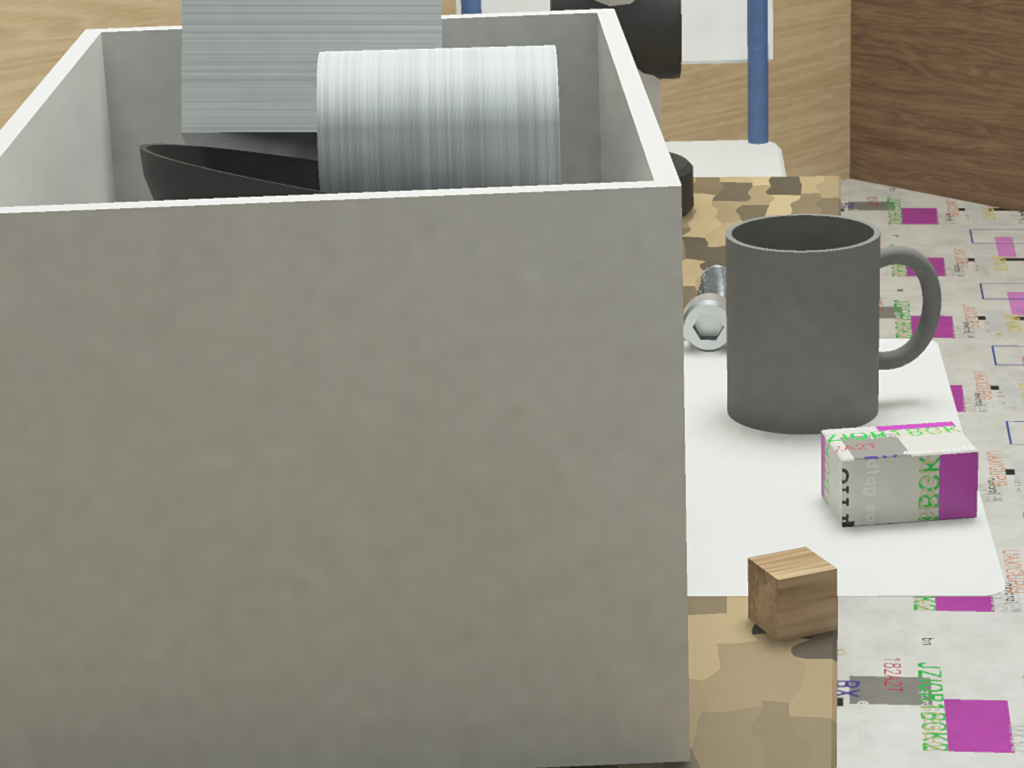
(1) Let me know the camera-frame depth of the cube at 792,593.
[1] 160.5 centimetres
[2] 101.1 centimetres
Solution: 2
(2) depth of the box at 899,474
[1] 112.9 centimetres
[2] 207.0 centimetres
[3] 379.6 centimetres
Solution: 1
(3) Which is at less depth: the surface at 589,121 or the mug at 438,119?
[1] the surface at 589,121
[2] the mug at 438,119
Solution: 2
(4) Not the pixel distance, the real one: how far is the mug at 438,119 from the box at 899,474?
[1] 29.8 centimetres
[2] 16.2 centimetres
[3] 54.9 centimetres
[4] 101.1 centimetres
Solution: 1
